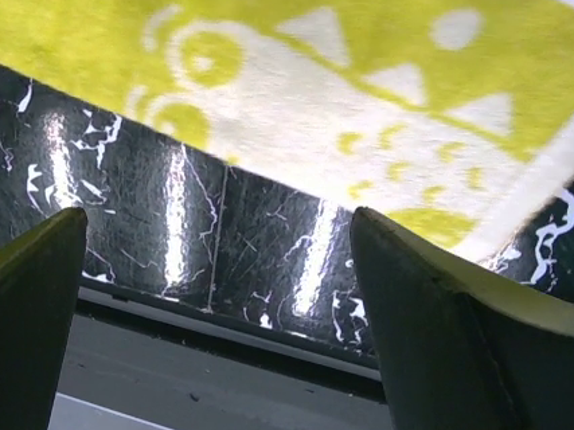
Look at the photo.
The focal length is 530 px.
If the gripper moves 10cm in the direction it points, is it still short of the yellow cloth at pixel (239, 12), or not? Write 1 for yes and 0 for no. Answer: 0
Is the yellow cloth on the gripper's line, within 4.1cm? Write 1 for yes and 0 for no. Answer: 1
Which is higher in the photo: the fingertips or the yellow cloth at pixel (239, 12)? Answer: the yellow cloth at pixel (239, 12)
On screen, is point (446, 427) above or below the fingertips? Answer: below
